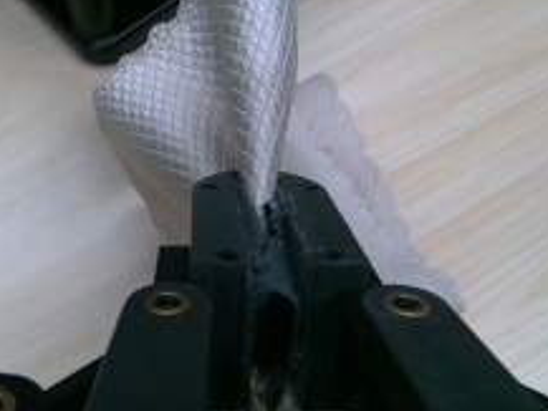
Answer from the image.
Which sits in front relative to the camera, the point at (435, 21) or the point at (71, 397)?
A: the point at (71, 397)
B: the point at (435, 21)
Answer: A
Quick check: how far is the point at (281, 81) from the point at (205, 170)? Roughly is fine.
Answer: 0.03 m
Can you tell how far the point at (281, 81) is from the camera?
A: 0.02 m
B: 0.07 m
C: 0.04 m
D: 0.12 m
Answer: D
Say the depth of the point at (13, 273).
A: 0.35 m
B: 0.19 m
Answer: B
